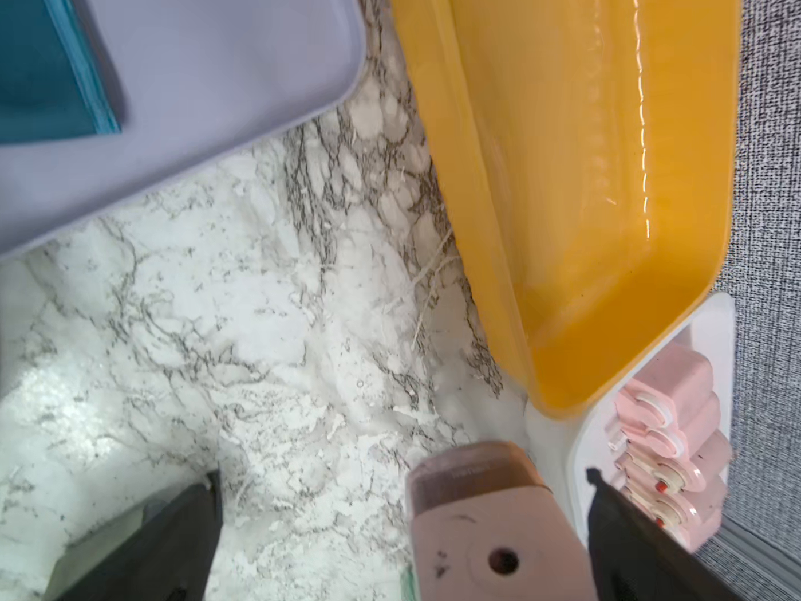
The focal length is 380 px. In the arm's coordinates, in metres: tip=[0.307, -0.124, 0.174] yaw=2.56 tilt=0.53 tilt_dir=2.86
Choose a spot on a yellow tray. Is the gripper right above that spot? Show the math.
Yellow tray: pixel (569, 40)
Going straight down, the gripper lands at: (260, 293)
Error right in the picture ~ 0.240 m
Error up in the picture ~ 0.150 m
Picture right, in the arm's axes = (cos(yaw), sin(yaw)) = (cos(2.56), sin(2.56)) = (-0.836, 0.549)
Picture up, in the arm's axes = (-sin(yaw), cos(yaw)) = (-0.549, -0.836)
Move = error right * picture right + error up * picture up = 0.240 * (-0.836, 0.549) + 0.150 * (-0.549, -0.836) = (-0.283, 0.006) m
Goal = tip + move = (0.307, -0.124) + (-0.283, 0.006) = (0.024, -0.118) m
Distance to move = sqrt((-0.283)**2 + 0.006**2) = 0.283 m
Lined up (within 0.02 m)? 0.283 >= 0.02, so no
